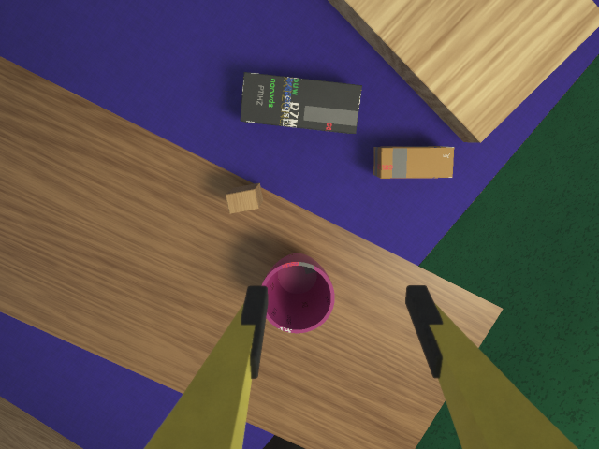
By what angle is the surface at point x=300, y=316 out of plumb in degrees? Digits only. 7
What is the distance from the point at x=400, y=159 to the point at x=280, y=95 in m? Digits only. 0.134
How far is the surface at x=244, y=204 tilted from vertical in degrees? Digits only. 90
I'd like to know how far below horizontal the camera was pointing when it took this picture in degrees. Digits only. 79
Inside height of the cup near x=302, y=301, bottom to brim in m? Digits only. 0.074
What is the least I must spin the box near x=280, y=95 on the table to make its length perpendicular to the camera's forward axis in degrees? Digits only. 6
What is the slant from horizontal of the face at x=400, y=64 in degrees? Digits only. 89
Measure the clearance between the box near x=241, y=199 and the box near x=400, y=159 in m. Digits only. 0.125
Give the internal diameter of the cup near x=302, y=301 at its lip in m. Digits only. 0.067
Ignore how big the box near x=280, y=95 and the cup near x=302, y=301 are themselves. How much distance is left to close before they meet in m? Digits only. 0.130
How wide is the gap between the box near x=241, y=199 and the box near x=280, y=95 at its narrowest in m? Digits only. 0.063
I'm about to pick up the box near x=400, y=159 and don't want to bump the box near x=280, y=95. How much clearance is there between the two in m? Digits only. 0.029
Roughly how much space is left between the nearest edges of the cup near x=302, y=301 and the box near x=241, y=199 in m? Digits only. 0.058
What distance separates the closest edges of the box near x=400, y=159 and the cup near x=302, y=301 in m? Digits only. 0.107
